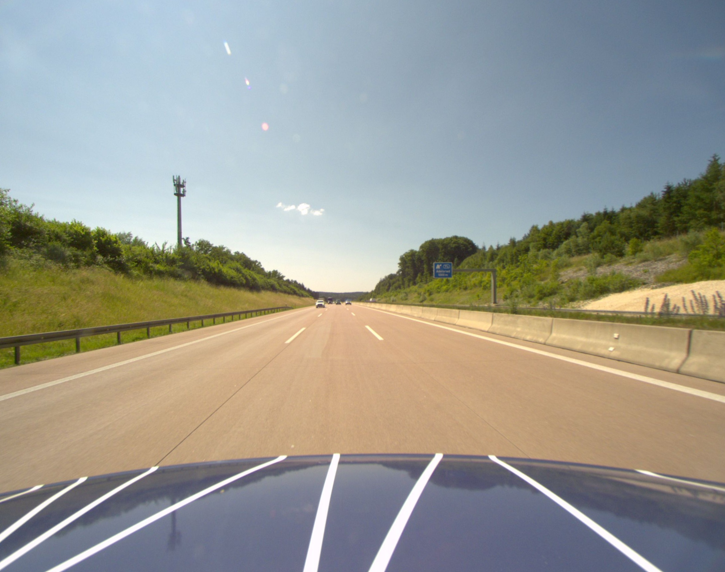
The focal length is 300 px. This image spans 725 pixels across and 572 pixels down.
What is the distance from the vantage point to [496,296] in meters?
59.0

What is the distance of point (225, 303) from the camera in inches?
1449

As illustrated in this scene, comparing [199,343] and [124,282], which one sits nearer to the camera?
[199,343]

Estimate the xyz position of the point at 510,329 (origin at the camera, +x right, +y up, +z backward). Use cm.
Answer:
(534, -162, -1160)

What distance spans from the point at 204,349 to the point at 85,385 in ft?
15.1

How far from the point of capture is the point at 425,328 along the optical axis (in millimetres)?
15841

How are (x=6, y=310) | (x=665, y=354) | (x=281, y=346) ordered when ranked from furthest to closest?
(x=6, y=310)
(x=281, y=346)
(x=665, y=354)

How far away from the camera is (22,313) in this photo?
12.2 m

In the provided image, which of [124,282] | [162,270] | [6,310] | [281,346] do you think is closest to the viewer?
[281,346]

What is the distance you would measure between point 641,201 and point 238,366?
318 ft

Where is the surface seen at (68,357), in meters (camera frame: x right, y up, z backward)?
(-10.19, -2.47, -9.48)

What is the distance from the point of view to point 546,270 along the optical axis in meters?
65.9

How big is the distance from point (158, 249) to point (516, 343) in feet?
156

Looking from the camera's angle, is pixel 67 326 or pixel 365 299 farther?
pixel 365 299

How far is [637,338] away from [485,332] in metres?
6.37

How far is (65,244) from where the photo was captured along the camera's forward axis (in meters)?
21.8

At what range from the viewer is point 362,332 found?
14.6 metres

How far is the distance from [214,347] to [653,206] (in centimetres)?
9549

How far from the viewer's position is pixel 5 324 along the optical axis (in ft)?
35.6

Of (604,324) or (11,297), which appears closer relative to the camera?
(604,324)

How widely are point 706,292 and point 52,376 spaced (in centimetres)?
4325

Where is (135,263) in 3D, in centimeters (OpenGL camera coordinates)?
(-2212, 217, -2763)

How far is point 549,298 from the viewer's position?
48.0 metres
